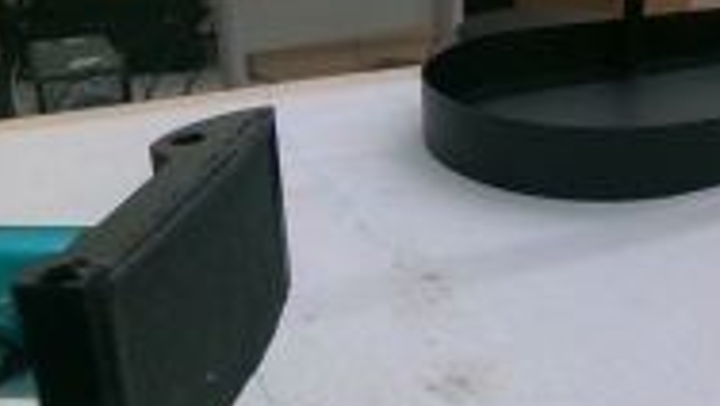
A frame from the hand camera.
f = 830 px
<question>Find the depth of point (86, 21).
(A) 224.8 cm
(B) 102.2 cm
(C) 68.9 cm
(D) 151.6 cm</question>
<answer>A</answer>
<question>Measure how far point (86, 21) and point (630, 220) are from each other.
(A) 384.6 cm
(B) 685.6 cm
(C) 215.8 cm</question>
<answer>C</answer>
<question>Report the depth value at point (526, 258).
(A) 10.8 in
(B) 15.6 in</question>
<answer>A</answer>
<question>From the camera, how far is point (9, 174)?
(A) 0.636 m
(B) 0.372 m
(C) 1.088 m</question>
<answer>B</answer>
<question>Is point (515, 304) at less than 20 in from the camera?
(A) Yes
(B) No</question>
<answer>A</answer>
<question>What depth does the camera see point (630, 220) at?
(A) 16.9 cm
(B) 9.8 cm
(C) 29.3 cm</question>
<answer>C</answer>
